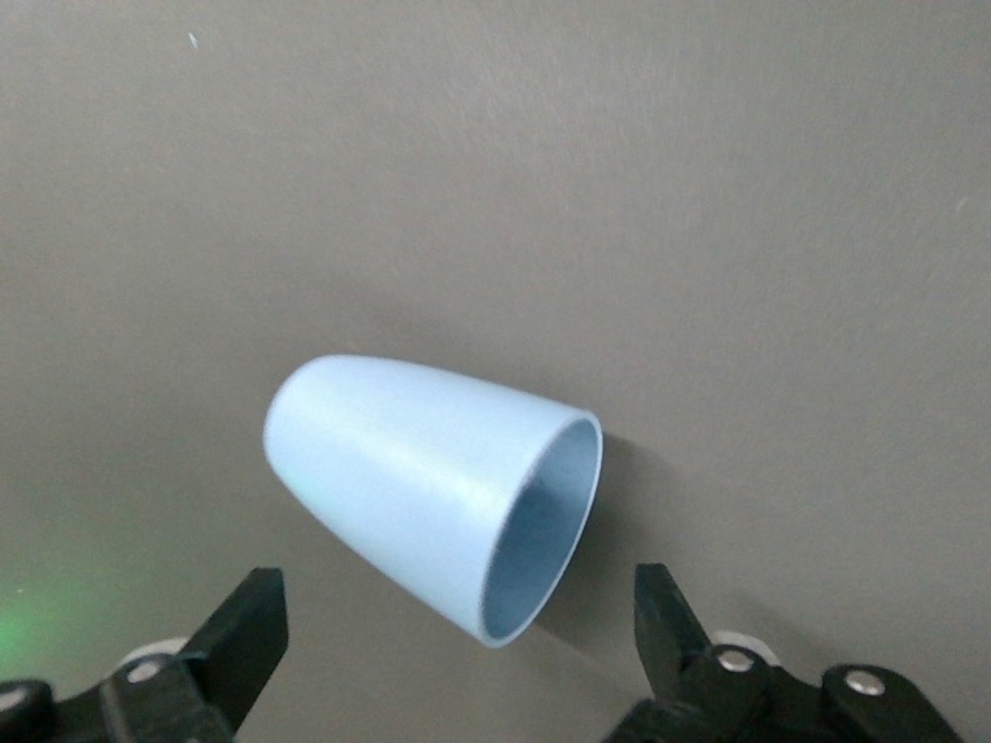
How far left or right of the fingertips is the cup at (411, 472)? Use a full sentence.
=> With respect to the gripper tips, the lateral displacement of the cup at (411, 472) is 1.5 centimetres left.
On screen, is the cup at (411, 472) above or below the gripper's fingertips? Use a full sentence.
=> The cup at (411, 472) appears above the gripper's fingertips in the 2D image.
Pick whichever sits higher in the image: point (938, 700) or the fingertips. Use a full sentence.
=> In the image, the fingertips appear higher than point (938, 700).
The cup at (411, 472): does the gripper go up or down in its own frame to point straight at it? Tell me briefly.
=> Shift up.
